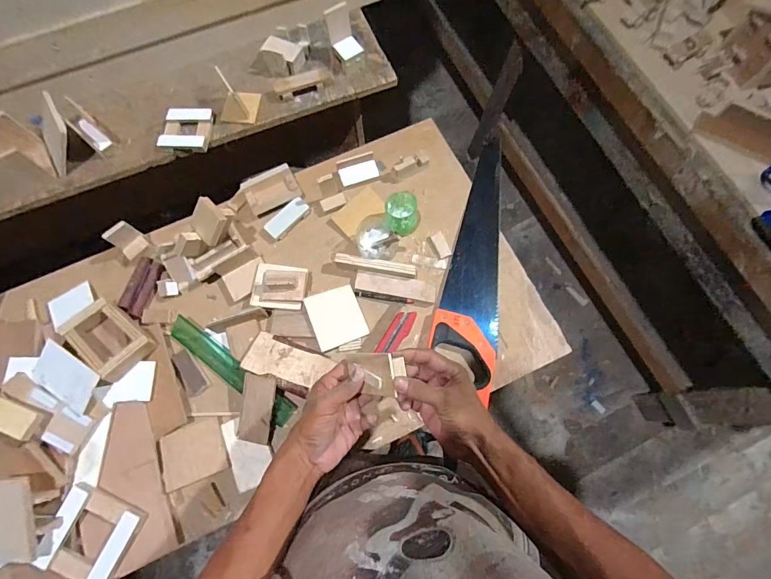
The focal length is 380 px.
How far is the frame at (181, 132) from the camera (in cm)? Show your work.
Opposite edges: (157, 139), (210, 139)
Real size ≈ 10.6 cm
Size in the image = 210 - 157 = 53 px
Distance from the camera = focal length × real size / size in the image = 380 × 10.6 / 53 = 76.0 cm
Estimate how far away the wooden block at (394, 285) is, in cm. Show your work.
Opposite edges: (354, 281), (435, 294)
Real size ≈ 14.4 cm
Size in the image = √((435 - 354)² + (294 - 281)²) = 82 px
Distance from the camera = focal length × real size / size in the image = 380 × 14.4 / 82 = 66.7 cm
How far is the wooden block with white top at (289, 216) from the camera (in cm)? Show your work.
Opposite edges: (268, 234), (305, 201)
Real size ≈ 9.2 cm
Size in the image = √((305 - 268)² + (234 - 201)²) = 50 px
Distance from the camera = focal length × real size / size in the image = 380 × 9.2 / 50 = 69.9 cm
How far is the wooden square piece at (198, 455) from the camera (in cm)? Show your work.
Opposite edges: (161, 466), (224, 441)
Real size ≈ 10.3 cm
Size in the image = √((224 - 161)² + (466 - 441)²) = 68 px
Distance from the camera = focal length × real size / size in the image = 380 × 10.3 / 68 = 57.6 cm
